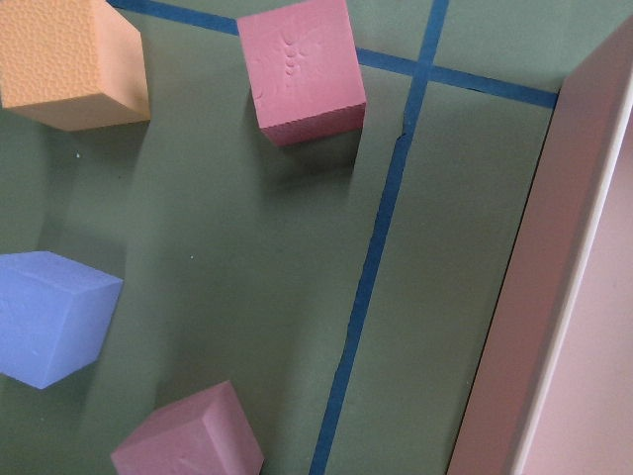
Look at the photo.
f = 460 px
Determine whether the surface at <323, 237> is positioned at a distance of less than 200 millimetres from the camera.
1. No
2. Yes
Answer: 1
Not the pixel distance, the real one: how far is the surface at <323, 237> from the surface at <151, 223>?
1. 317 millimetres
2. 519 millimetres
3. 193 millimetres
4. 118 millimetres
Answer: 4
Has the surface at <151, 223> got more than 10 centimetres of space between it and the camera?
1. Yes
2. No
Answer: 1
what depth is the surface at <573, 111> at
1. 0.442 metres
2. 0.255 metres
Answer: 2
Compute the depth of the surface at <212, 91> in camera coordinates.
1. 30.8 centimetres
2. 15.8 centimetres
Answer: 1
